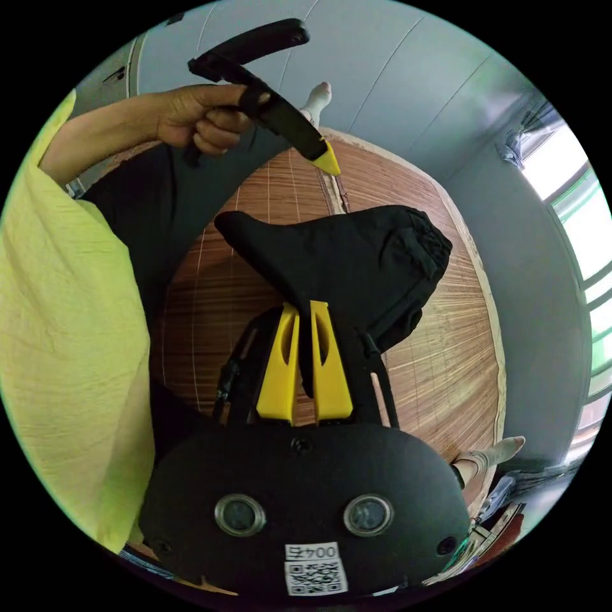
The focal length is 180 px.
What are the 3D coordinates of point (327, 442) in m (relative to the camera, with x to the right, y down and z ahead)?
(0.006, 0.040, 0.045)

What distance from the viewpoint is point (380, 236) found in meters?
0.329

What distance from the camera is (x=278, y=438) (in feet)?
0.150

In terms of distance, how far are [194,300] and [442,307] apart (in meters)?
0.517

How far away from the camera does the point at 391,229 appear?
13.61 inches

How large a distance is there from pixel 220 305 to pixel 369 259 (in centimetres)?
26.0

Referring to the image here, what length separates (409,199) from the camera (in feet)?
1.517

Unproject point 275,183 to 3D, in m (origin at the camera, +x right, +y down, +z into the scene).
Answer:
(-0.069, -0.274, 0.323)

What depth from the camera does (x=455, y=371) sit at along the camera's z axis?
1.071ft

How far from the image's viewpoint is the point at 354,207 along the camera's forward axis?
1.184 ft

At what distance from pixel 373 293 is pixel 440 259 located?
10.80 inches

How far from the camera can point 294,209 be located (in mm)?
309

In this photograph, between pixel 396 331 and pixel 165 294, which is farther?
pixel 396 331

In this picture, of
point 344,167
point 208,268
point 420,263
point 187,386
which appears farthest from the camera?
point 344,167

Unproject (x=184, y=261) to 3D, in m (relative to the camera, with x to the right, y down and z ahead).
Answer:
(-0.200, -0.080, 0.242)

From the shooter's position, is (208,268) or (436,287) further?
(436,287)

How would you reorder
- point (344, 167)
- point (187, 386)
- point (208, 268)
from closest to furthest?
1. point (187, 386)
2. point (208, 268)
3. point (344, 167)

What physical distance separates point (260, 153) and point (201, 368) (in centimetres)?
43.8

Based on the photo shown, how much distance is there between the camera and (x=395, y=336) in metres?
0.281

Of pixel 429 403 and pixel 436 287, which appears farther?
pixel 436 287

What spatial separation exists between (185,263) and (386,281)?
347 mm

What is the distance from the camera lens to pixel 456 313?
0.378 metres

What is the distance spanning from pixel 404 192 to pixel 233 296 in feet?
2.009
